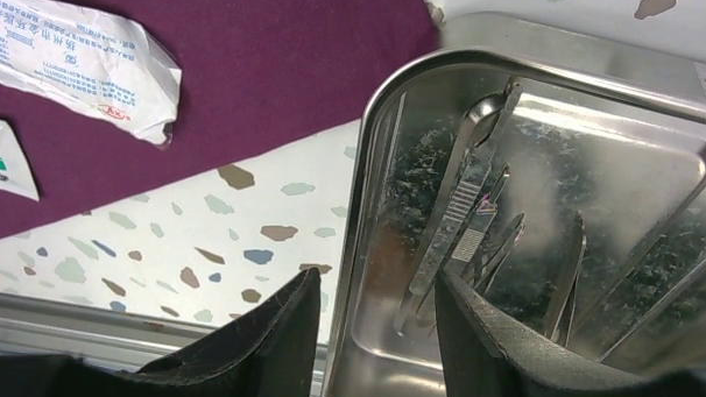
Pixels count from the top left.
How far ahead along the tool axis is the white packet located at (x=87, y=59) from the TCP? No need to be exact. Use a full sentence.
Projected onto the approach axis, the distance from the fingertips to the white packet located at (x=87, y=59) comes to 72 mm.
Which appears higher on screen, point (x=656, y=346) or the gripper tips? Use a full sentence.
In the image, the gripper tips appear higher than point (x=656, y=346).
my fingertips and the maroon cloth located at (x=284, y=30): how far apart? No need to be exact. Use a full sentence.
Measured at the fingertips, my distance to the maroon cloth is 90 mm.
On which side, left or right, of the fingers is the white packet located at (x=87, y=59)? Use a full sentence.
The white packet located at (x=87, y=59) lies to the gripper's left.
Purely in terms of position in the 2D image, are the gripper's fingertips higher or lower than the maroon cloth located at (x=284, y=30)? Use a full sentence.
The gripper's fingertips are lower in the 2D image.
